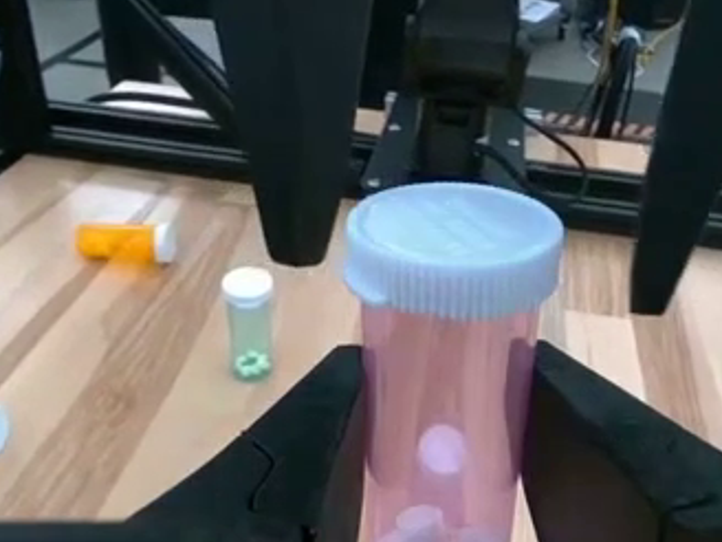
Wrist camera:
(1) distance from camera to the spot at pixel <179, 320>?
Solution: roughly 44.3 centimeters
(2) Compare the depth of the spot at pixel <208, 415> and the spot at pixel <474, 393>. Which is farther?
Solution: the spot at pixel <208, 415>
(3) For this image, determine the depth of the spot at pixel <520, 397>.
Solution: roughly 9.1 centimeters
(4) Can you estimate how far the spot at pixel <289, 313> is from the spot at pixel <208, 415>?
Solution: roughly 9.5 centimeters
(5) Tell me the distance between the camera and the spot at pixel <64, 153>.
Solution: roughly 60.8 centimeters
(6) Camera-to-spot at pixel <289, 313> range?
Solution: roughly 45.5 centimeters
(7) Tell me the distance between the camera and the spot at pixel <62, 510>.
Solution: roughly 33.0 centimeters
